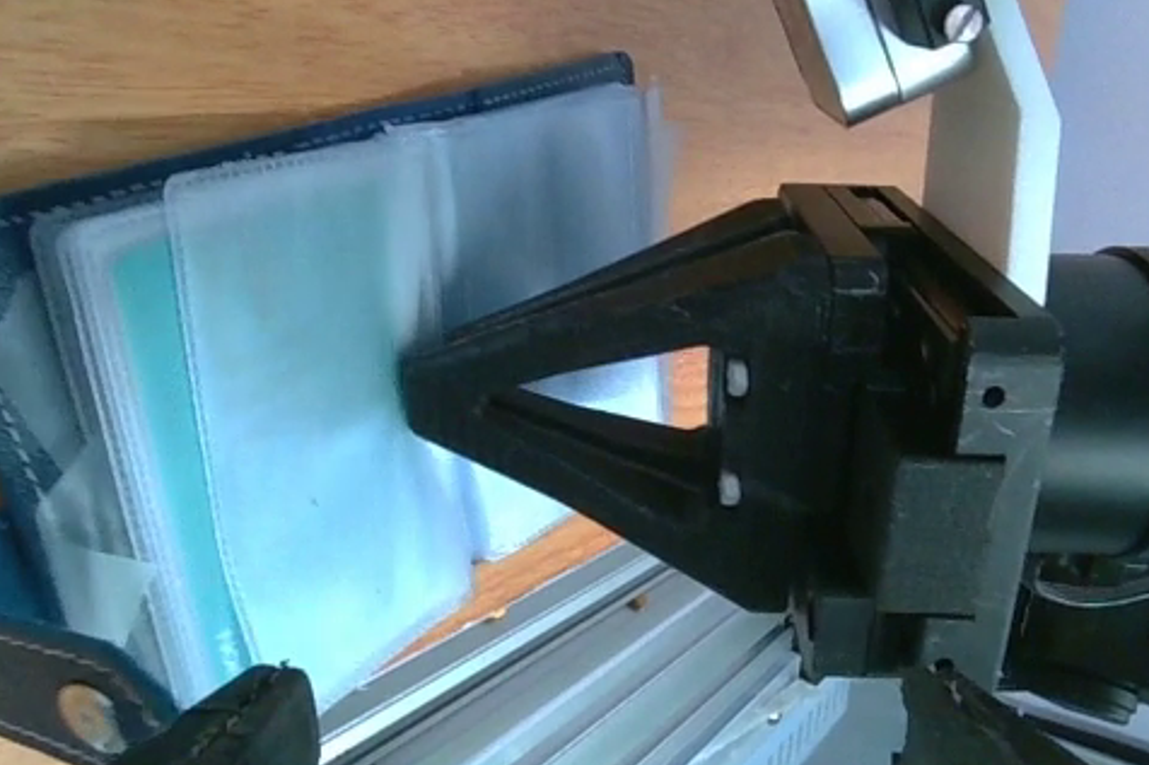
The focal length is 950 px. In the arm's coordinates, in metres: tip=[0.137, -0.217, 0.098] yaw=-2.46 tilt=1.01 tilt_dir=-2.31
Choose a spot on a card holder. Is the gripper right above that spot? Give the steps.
Card holder: at (56, 691)
Spot straight below the gripper: (149, 520)
Gap right in the image ≈ -0.023 m
Gap up in the image ≈ -0.010 m
Image right, in the arm's axes = (cos(yaw), sin(yaw)) = (cos(-2.46), sin(-2.46)) = (-0.777, -0.630)
Image up, in the arm's axes = (-sin(yaw), cos(yaw)) = (0.630, -0.777)
Move = gap right × image right + gap up × image up = -0.023 × (-0.777, -0.630) + (-0.010) × (0.630, -0.777) = (0.012, 0.022) m
Target = tip + move = (0.137, -0.217) + (0.012, 0.022) = (0.149, -0.195) m
Length of the move = √(0.012² + 0.022²) = 0.025 m
Lined up (within 0.02 m)? 0.025 ≥ 0.02, so no
